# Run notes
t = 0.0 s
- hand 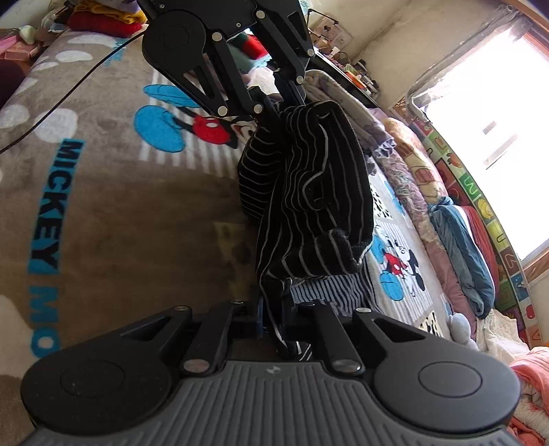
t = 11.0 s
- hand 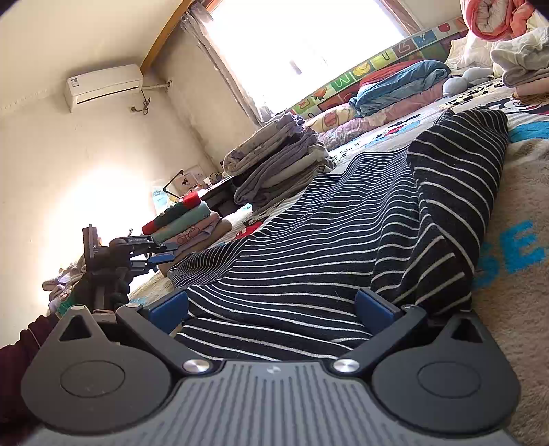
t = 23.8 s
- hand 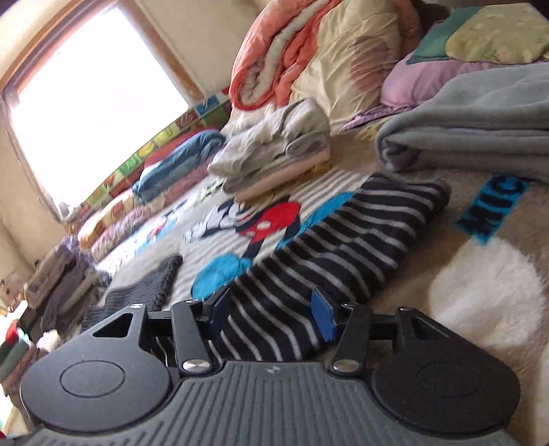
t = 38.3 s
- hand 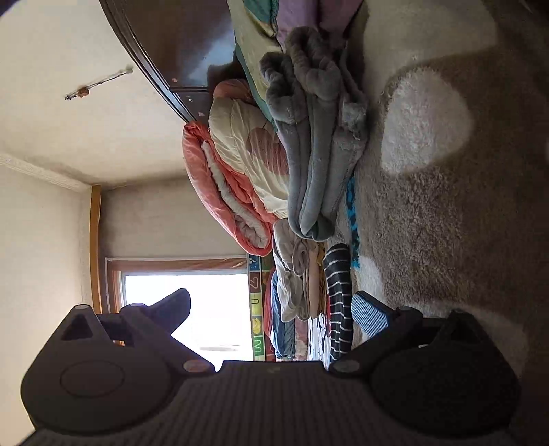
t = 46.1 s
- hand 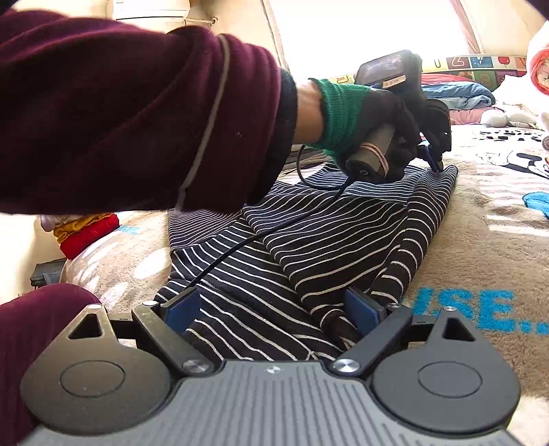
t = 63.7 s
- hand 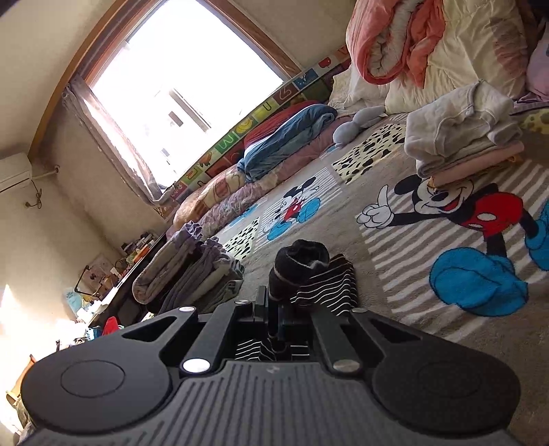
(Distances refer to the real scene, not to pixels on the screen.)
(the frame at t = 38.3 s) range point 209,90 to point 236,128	30.6cm
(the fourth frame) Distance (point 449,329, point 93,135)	170.0cm
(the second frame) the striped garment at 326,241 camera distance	22.6cm
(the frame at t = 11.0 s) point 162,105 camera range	231.0cm
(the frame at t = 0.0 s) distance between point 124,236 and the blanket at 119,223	1.6cm
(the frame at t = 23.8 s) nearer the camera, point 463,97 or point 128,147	point 463,97
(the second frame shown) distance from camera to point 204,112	227.9cm
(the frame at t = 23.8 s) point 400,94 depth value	38.0cm
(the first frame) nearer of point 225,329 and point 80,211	point 225,329
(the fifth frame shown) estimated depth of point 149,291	24.4cm
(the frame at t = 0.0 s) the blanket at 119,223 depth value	22.5cm
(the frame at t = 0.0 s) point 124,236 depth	22.1cm
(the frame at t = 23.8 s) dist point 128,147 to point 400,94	183.0cm
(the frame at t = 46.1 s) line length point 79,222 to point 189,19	252.9cm
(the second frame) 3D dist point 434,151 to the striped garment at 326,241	12.2cm
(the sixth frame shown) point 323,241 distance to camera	48.4cm
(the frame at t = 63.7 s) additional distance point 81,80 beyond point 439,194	113.7cm
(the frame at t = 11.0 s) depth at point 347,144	118.5cm
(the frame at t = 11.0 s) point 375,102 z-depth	110.7cm
